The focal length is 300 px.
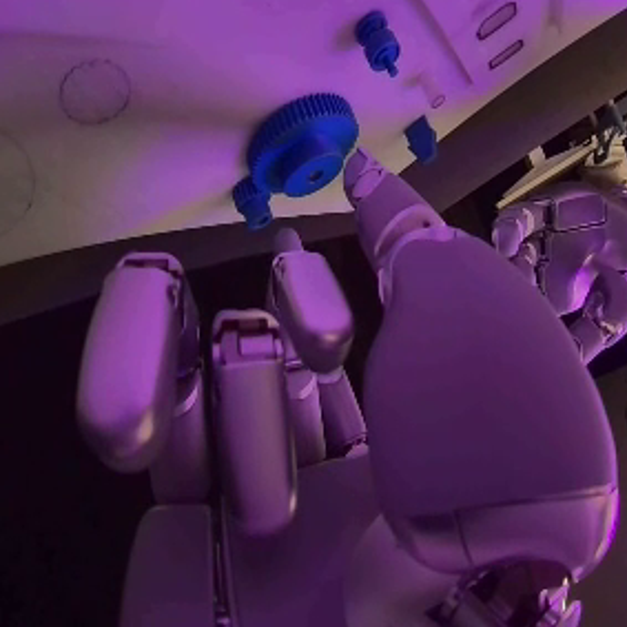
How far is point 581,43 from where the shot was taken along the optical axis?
0.133 meters

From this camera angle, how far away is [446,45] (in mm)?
117

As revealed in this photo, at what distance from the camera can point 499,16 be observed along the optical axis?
9.3 cm

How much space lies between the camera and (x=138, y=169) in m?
0.115

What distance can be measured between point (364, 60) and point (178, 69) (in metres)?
0.081

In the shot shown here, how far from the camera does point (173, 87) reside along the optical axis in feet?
0.289

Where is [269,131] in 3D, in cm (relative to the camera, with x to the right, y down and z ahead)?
(-2.2, -6.6, 12.8)

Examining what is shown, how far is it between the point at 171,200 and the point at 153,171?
27 millimetres

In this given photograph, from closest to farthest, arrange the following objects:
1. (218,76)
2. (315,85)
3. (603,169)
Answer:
(218,76) < (315,85) < (603,169)

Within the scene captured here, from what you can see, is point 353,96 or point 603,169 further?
point 603,169

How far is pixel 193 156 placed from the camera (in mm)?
127

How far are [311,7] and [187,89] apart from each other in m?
0.049

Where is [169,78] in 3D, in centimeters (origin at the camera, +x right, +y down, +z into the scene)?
(-5.2, -6.1, 8.4)

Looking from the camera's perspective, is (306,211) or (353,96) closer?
(353,96)

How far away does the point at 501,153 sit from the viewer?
0.376 m

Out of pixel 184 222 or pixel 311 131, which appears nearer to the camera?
pixel 311 131

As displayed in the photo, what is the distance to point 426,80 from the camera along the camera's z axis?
0.136m

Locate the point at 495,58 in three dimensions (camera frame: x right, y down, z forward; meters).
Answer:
(0.101, -0.119, 0.125)

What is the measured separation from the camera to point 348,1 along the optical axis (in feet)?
0.271

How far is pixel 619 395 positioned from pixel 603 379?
29.8 centimetres

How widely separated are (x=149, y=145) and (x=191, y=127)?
18 mm

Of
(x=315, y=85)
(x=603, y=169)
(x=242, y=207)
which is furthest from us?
(x=603, y=169)

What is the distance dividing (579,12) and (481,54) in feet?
0.268
